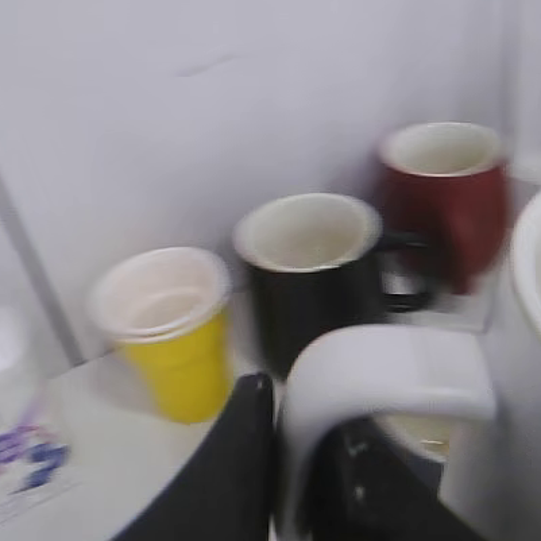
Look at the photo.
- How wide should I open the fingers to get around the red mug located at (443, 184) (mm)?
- 83 mm.
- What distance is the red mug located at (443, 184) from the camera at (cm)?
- 41.5 cm.
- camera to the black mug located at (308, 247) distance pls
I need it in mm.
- 413 mm.
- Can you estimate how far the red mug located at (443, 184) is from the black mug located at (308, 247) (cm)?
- 9.3 cm.
